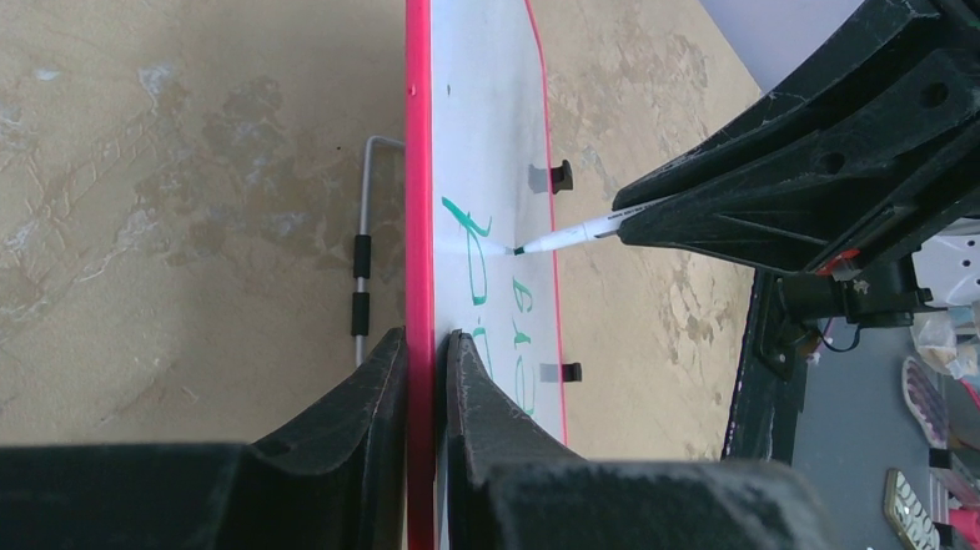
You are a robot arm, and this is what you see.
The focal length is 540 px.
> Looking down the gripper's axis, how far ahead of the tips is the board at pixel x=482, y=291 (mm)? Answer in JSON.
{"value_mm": 32}
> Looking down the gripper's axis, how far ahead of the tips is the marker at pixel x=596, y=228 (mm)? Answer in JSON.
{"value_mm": 87}
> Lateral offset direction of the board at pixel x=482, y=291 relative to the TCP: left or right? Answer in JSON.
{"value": "right"}
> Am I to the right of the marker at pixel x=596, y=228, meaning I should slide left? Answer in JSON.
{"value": false}
